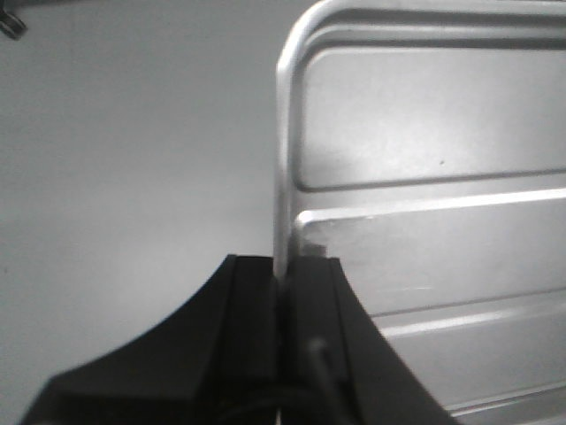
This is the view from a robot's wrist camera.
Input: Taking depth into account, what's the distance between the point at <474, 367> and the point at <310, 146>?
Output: Just about 12 cm.
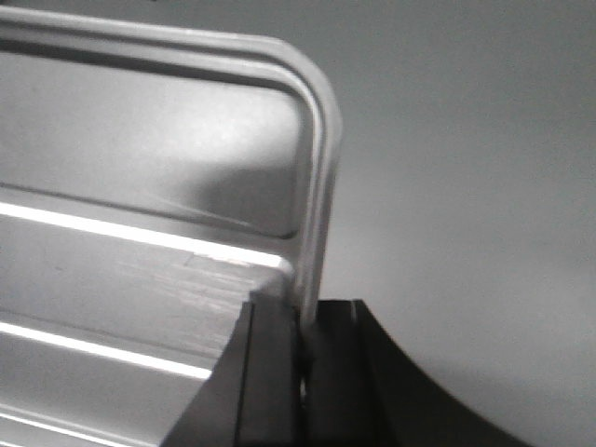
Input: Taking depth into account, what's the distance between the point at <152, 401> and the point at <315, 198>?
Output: Just about 9 cm.
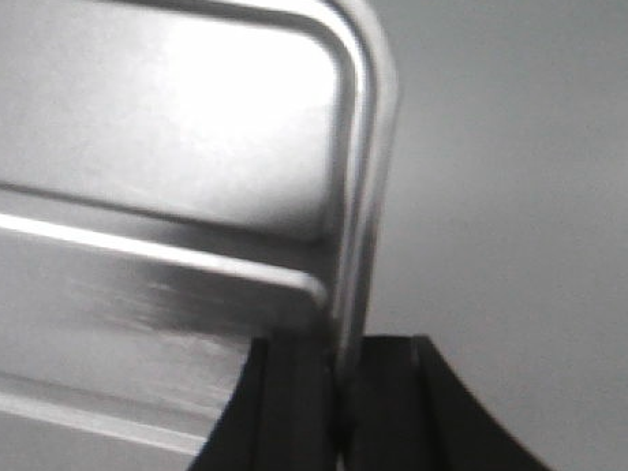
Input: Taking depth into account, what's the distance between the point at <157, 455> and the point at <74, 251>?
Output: Just about 5 cm.
